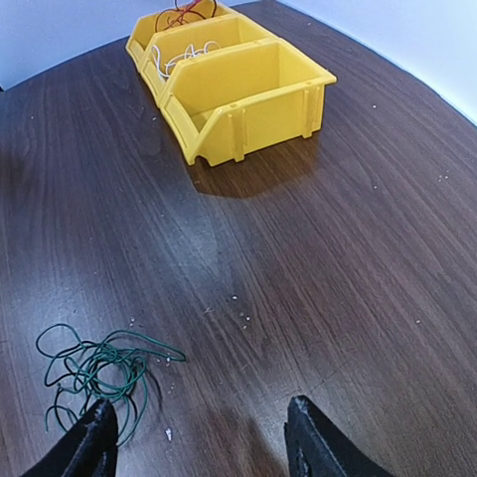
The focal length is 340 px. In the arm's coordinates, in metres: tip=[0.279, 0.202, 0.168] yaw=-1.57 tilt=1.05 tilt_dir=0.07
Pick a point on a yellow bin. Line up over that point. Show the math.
Yellow bin: pixel (237, 119)
Spot straight below the gripper: (230, 434)
Gap right in the picture ≈ 0.028 m
Gap up in the picture ≈ 0.268 m
Picture right, in the arm's axes = (cos(yaw), sin(yaw)) = (cos(-1.57), sin(-1.57)) = (0.001, -1.000)
Picture up, in the arm's axes = (-sin(yaw), cos(yaw)) = (1.000, 0.001)
Move = gap right * picture right + gap up * picture up = 0.028 * (0.001, -1.000) + 0.268 * (1.000, 0.001) = (0.268, -0.028) m
Goal = tip + move = (0.279, 0.202) + (0.268, -0.028) = (0.547, 0.174) m
Distance to move = sqrt(0.268^2 + (-0.028)^2) = 0.269 m
Lined up already (within 0.02 m)? 0.269 >= 0.02, so no
